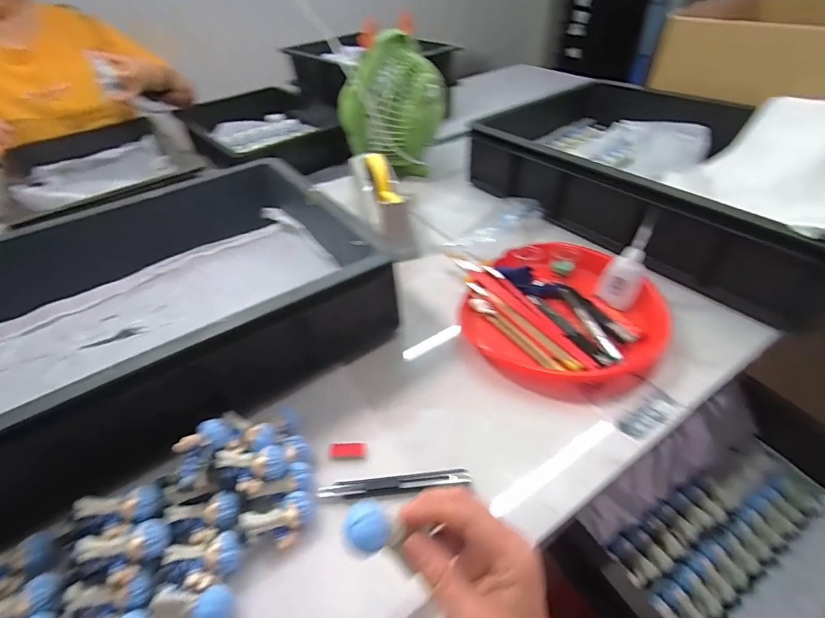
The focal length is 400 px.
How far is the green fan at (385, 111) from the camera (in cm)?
78.1
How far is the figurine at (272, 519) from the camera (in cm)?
33.7
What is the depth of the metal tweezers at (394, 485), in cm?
36.9
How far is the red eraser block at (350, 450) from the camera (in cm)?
39.6
